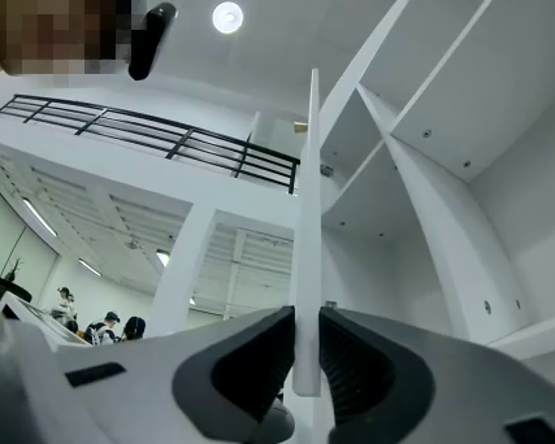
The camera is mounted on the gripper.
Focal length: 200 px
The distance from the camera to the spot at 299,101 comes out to 3.71 m.
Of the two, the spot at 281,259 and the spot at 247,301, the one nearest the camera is the spot at 281,259.
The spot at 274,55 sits 3.06 m from the camera.
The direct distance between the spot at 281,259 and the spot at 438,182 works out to 2.74 m.
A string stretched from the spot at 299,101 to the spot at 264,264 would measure 3.31 m.
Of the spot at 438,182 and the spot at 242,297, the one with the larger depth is the spot at 242,297.
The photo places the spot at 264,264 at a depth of 3.05 m.
